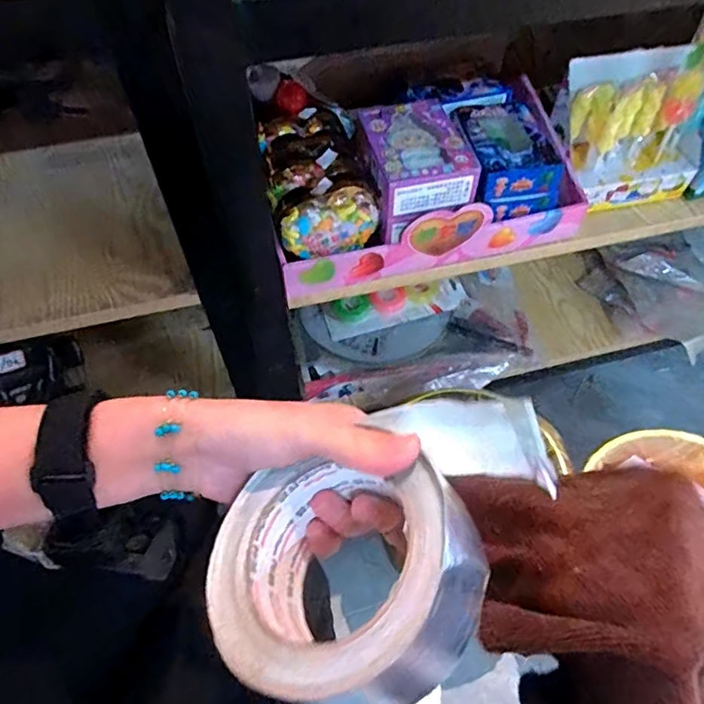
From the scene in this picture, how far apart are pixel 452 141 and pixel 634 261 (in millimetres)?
505

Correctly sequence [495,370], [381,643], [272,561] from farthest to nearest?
[495,370] → [272,561] → [381,643]

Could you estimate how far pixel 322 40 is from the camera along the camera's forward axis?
34.5 cm

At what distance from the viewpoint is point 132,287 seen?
0.55 meters

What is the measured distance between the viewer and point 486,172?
1.624 feet

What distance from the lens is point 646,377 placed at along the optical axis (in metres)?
0.96

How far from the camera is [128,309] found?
542 mm

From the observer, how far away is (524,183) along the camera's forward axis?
0.50m

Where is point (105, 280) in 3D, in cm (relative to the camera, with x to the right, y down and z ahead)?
(-26.2, -7.6, 56.8)

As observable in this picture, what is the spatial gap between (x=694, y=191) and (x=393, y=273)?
0.37m

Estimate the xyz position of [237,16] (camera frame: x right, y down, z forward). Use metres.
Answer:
(-0.069, -0.201, 0.321)

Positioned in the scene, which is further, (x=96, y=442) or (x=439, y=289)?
(x=439, y=289)

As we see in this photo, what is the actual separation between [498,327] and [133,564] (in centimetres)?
62.5

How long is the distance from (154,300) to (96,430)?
313 mm

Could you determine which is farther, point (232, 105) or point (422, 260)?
point (422, 260)

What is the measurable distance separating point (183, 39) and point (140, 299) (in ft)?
0.93

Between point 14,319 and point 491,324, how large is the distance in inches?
23.48

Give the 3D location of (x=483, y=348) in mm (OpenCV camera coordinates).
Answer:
(188, -5, 764)

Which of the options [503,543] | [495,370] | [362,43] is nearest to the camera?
[503,543]

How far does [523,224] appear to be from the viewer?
0.54m

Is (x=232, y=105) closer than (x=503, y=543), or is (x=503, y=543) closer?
(x=503, y=543)

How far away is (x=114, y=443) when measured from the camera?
254mm

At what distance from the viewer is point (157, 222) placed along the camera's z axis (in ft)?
2.02
